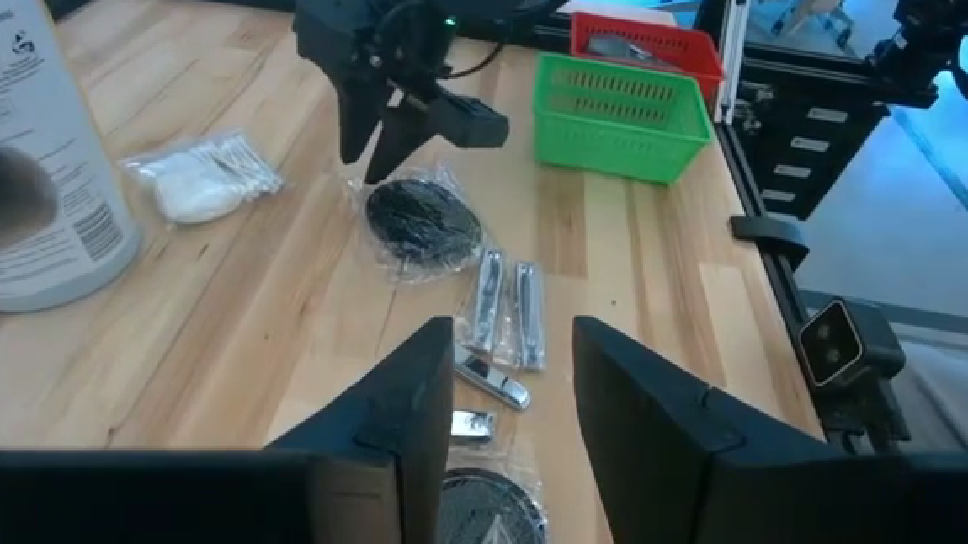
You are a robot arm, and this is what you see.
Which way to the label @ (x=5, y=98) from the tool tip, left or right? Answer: left
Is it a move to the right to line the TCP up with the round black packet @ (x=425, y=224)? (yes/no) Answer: No
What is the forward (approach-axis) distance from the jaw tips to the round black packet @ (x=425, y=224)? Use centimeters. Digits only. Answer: 30
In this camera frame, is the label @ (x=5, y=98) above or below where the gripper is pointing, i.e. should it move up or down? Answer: up
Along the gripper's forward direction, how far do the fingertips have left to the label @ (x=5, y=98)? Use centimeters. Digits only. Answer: 17
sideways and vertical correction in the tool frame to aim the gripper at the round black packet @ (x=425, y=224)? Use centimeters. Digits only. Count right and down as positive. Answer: (-5, 7)
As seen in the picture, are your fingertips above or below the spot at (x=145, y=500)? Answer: Above
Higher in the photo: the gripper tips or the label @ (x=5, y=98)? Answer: The label @ (x=5, y=98)
